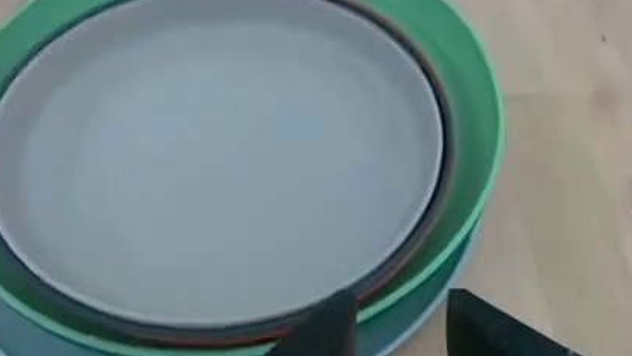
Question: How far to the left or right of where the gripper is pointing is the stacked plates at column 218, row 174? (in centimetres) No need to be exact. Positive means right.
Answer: -7

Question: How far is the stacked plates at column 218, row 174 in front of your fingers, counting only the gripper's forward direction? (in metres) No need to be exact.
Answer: 0.12

